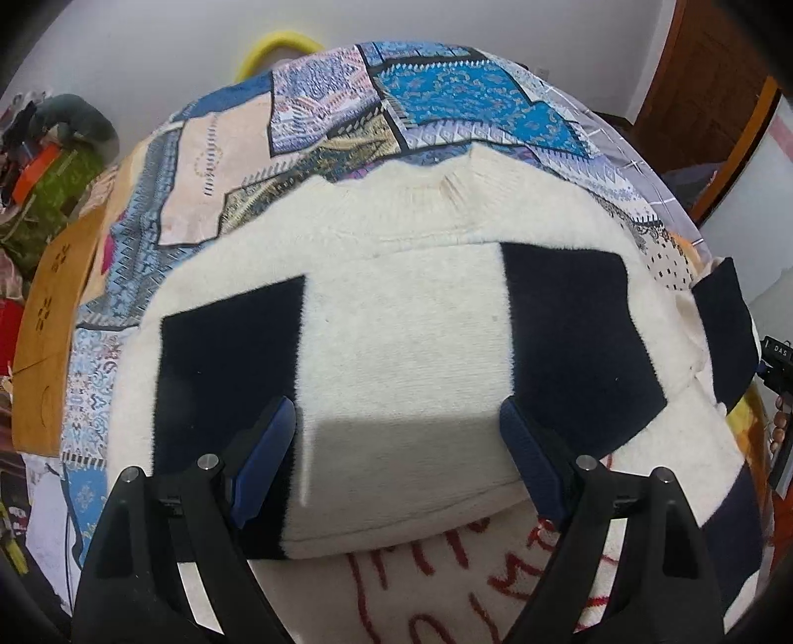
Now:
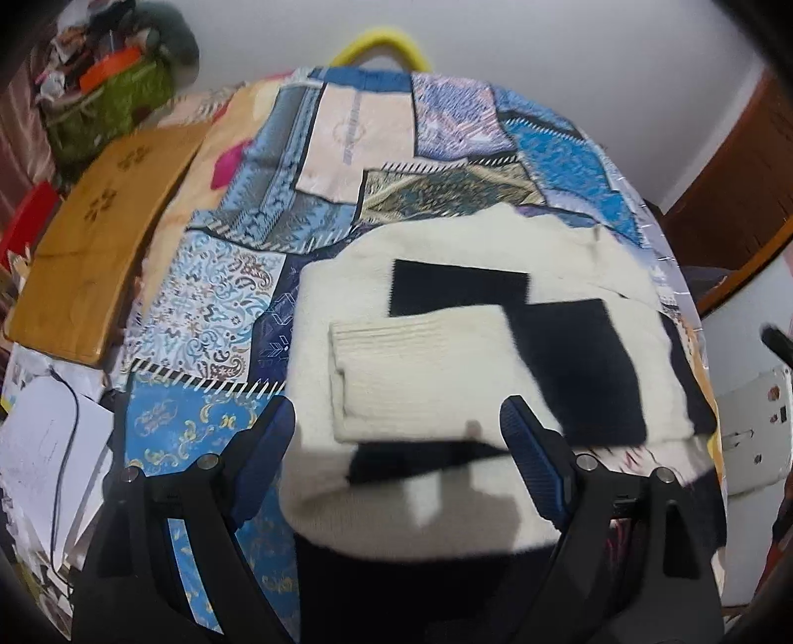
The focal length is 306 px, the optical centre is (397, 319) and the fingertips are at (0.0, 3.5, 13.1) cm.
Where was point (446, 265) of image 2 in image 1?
[208, 304]
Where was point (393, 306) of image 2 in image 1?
[160, 376]
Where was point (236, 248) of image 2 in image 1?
[105, 334]
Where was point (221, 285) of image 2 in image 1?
[95, 374]
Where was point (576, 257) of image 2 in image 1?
[418, 210]
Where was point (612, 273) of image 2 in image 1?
[494, 212]
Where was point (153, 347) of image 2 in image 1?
[69, 440]
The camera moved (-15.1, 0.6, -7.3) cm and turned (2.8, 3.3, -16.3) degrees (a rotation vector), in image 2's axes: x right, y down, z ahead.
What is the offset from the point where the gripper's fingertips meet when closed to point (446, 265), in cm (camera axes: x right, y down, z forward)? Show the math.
In image 1: (208, 304)
Lens distortion: too large to triangulate
Estimated depth ≈ 22.4 cm
Right of the camera ≈ 3.7 cm
Down from the camera ≈ -4.1 cm
Offset = (right, down, depth) − fingertips = (3.7, -4.1, 22.4) − (0.0, 3.5, 13.1) = (3.7, -7.6, 9.3) cm
Between the fingers? no
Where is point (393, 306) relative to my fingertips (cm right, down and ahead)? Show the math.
In image 1: (160, 376)
Lens distortion: too large to triangulate
Estimated depth ≈ 20.4 cm
Right of the camera = (x − centre x) × depth / focal length = (393 − 397) × 20.4 / 306 = -0.3 cm
Down from the camera = (y − centre y) × depth / focal length = (306 − 319) × 20.4 / 306 = -0.9 cm
Offset = (right, down, depth) − fingertips = (-0.3, -0.9, 20.4) − (0.0, 3.5, 13.1) = (-0.3, -4.4, 7.3) cm
Between the fingers? no
